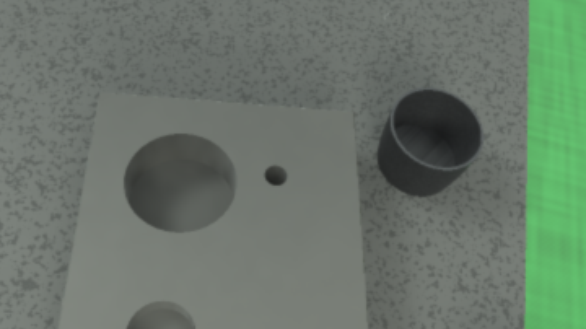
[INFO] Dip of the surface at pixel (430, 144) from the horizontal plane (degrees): 0
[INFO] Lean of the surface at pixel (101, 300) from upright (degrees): 90
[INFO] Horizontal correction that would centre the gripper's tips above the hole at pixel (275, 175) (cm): 8.5
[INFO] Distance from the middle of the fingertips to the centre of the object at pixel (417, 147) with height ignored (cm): 12.5
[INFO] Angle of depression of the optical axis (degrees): 60
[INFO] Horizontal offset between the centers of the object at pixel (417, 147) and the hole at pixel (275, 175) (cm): 7.0
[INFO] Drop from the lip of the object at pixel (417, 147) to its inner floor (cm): 2.5
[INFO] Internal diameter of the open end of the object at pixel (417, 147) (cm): 3.7
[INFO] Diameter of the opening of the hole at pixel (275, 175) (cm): 0.8
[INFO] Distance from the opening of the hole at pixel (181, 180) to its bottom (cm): 1.9
